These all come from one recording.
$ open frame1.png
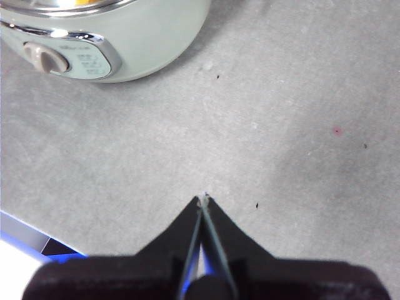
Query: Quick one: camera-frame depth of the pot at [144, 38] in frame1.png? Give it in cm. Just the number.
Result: 26.9
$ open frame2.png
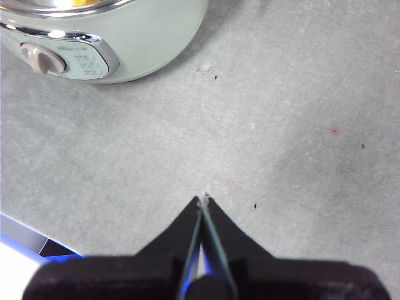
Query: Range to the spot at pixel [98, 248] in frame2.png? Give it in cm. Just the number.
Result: 31.3
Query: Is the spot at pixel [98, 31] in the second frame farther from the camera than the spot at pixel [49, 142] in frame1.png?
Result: No
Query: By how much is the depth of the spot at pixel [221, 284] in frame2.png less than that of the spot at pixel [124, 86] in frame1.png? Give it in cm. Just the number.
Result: 28.3
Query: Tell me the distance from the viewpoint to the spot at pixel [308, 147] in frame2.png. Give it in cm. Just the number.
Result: 34.1
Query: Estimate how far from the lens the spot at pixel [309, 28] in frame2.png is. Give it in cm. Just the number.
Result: 37.5
